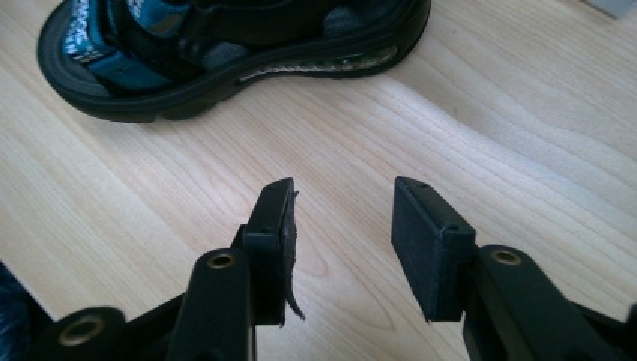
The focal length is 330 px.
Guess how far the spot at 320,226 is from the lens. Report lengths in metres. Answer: 0.164 m
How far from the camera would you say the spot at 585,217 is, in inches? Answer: 5.8 in
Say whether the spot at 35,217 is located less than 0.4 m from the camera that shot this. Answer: Yep
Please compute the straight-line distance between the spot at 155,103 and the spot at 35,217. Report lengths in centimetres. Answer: 10.8 cm
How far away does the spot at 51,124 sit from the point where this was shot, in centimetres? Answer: 19.6 cm
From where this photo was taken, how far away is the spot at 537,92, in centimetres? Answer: 15.7 cm
